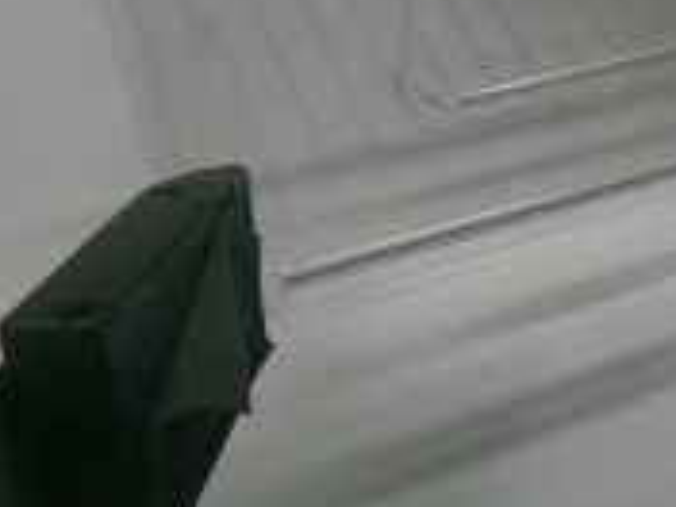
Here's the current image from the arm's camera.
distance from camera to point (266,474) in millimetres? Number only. 132
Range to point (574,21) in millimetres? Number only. 189
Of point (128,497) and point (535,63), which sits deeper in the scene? point (535,63)
